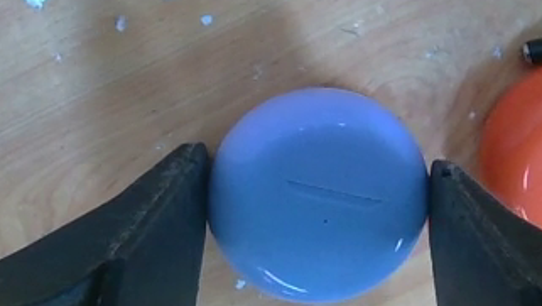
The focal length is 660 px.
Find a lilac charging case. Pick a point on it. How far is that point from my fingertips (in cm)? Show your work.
Where the fingertips would meet: pixel (317, 171), depth ≈ 14.9 cm
Lilac charging case: pixel (319, 174), depth ≈ 13.6 cm
Ahead = object depth − fingertip depth = 13.6 − 14.9 = -1.3 cm
Right of the fingertips ≈ 0.0 cm
Down from the fingertips ≈ -0.1 cm
Straight-line distance = √(ahead² + right² + down²) = √((-1.3)² + 0.0² + (-0.1)²) = 1.3 cm
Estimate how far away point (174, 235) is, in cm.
11.4
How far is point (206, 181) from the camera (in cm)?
14.3
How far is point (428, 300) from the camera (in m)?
0.174
